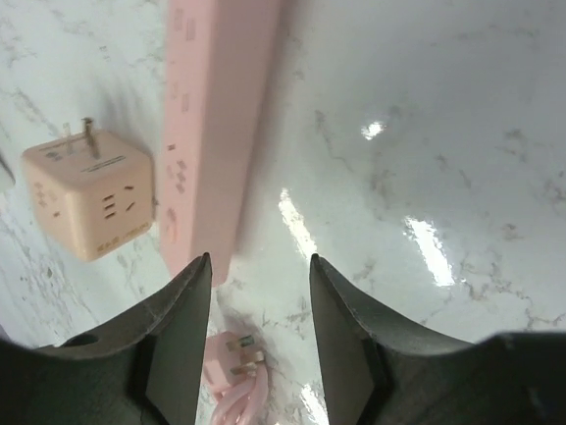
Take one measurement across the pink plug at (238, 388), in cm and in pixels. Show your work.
Actual size ≈ 3.7 cm
Opposite edges: (210, 388), (268, 388)
Apparent size = 268 − 210 = 58 px
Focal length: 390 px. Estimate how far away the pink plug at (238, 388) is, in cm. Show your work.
Distance from the camera = focal length × actual size ÷ apparent size = 390 × 3.7 ÷ 58 = 24.9 cm
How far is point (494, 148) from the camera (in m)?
0.127
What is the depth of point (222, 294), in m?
0.257
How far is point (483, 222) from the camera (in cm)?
13.9
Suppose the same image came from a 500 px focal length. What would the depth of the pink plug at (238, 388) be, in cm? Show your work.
Distance from the camera = focal length × actual size ÷ apparent size = 500 × 3.7 ÷ 58 = 31.9 cm
